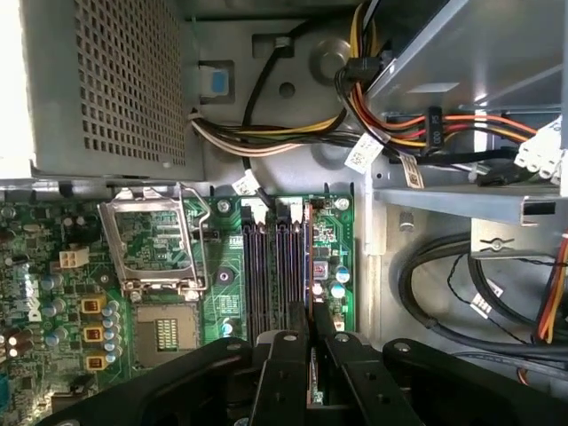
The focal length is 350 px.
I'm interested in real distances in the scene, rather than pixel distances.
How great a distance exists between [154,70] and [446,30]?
10.8cm

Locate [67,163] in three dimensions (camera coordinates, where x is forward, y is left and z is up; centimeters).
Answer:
(8.0, 5.0, 1.2)

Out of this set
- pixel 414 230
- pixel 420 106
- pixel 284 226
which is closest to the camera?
pixel 420 106

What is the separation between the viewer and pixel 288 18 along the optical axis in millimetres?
213

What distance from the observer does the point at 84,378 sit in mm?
224

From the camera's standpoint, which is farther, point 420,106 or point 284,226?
point 284,226

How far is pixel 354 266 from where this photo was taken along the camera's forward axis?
221 millimetres

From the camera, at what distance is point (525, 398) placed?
0.262ft

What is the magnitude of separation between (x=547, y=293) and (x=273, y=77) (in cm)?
19.1

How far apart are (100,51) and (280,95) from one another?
0.437ft

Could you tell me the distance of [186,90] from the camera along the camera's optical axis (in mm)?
189

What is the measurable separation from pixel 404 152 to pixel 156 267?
16.0 centimetres

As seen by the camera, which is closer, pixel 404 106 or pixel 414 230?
pixel 404 106

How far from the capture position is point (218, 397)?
0.10m

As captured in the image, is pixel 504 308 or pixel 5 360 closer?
pixel 504 308

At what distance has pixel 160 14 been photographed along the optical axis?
0.15m

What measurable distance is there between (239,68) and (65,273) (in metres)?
0.17

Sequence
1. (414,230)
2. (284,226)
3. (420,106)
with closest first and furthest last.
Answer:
(420,106)
(284,226)
(414,230)

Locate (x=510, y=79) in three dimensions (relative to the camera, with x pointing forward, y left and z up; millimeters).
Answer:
(142, -92, 56)

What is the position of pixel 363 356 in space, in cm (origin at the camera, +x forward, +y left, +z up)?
(10.5, -2.4, -4.2)

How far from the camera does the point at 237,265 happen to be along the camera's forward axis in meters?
0.22

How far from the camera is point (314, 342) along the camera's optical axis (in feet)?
0.44
